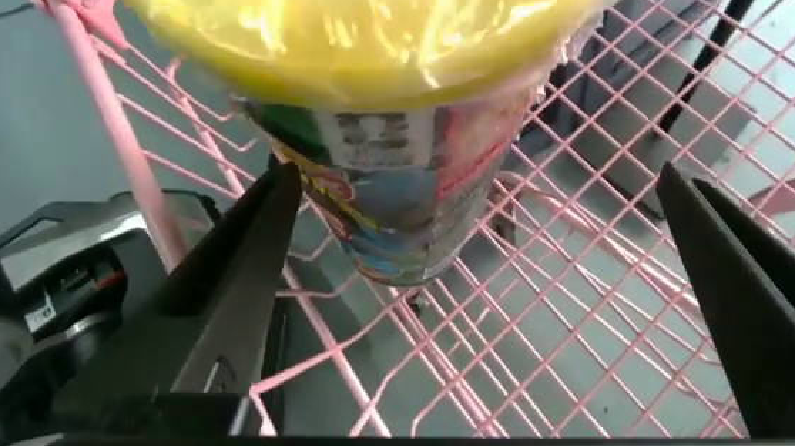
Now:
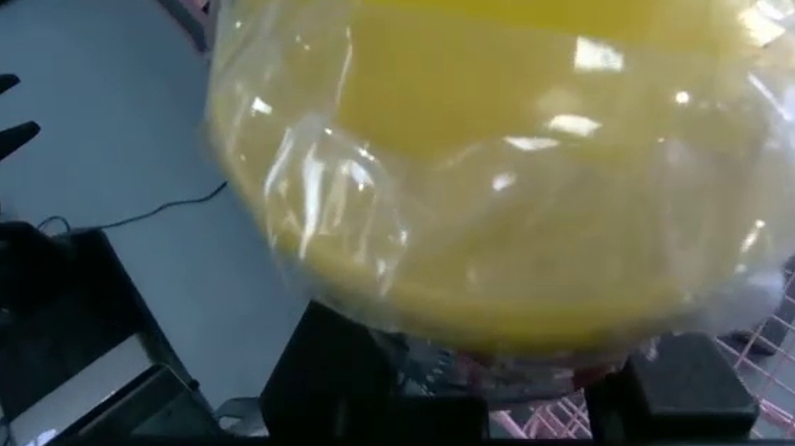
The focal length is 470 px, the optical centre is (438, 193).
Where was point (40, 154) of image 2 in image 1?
out of view
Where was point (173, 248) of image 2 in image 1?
[32, 55]
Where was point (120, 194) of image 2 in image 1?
out of view
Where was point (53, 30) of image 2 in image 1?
out of view
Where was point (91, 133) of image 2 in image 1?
out of view
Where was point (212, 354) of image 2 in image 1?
[70, 171]
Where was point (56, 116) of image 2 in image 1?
out of view
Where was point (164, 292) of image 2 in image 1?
[18, 103]
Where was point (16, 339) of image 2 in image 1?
out of view
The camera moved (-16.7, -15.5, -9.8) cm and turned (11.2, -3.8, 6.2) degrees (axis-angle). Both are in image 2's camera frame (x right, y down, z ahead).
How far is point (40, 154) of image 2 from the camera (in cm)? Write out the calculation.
Match in image 1: out of view, so can't triangulate
Depth by eye: about 166.7 cm
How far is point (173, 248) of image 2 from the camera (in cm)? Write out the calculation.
Match in image 1: (32, 55)
Lens distortion: small
Without the rotation = (32, 55) rotated by (-11.2, 3.8, -6.2) degrees = (87, 194)
Parallax in x = 87 - 173 = -86 px
Pixels from centre = 87 - 438 = -351 px
Depth = (focal length * move right - pixels from centre * move ahead) / parallax = (470 * (-16.7) - (-351) * (-9.8)) / (-86) = (-7849 - 3439.8) / (-86) = -11288.8 / (-86) = 131.3 cm
